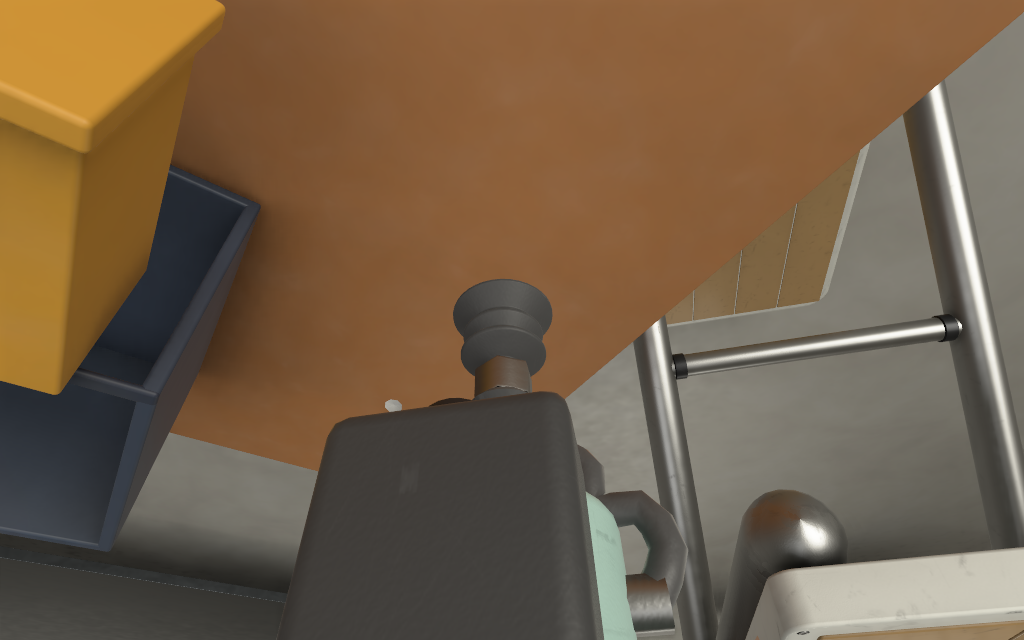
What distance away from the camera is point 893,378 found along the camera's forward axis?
1699mm

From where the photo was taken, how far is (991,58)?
1.01 metres

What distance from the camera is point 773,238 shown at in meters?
1.12

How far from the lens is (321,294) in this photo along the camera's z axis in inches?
15.61

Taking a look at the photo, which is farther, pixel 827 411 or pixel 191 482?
pixel 191 482

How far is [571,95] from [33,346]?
264 mm

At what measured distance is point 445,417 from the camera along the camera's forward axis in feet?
0.22

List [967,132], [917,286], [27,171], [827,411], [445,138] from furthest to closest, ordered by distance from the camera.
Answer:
1. [827,411]
2. [917,286]
3. [967,132]
4. [445,138]
5. [27,171]

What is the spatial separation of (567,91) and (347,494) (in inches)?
10.94

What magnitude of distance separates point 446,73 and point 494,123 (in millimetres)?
37

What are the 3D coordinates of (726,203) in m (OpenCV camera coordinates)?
(0.138, -0.075, 0.348)

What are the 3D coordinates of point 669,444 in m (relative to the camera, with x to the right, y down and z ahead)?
(0.220, 0.174, 0.754)

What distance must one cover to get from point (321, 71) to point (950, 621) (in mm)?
390

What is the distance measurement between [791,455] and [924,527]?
111.0cm

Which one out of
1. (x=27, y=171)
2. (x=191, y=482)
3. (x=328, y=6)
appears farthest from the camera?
(x=191, y=482)

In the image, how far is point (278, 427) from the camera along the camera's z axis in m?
0.52

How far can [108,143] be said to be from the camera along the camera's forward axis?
0.504 feet

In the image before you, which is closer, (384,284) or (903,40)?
(903,40)

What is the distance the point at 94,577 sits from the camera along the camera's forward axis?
2.16 metres

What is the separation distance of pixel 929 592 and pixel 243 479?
225.2 cm

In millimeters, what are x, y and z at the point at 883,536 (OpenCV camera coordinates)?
(1782, 1039, 2586)

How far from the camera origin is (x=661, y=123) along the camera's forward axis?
30.8cm
